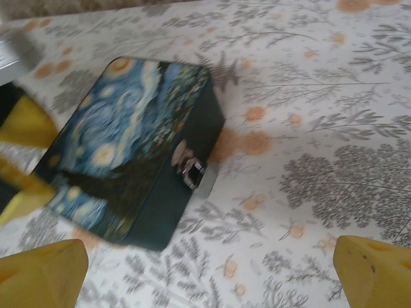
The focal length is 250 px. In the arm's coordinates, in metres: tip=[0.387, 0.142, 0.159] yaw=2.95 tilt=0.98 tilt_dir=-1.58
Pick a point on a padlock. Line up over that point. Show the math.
Padlock: at (190, 172)
Spot straight below the gripper: (253, 274)
Offset right in the picture ≈ -0.044 m
Offset up in the picture ≈ 0.083 m
Picture right, in the arm's axes = (cos(yaw), sin(yaw)) = (cos(2.95), sin(2.95)) = (-0.982, 0.190)
Picture up, in the arm's axes = (-sin(yaw), cos(yaw)) = (-0.190, -0.982)
Move = offset right × picture right + offset up × picture up = -0.044 × (-0.982, 0.190) + 0.083 × (-0.190, -0.982) = (0.027, -0.090) m
Goal = tip + move = (0.387, 0.142) + (0.027, -0.090) = (0.414, 0.052) m
Distance to move = √(0.027² + (-0.090)²) = 0.094 m
Lined up before moving (within 0.02 m)? 0.094 ≥ 0.02, so no
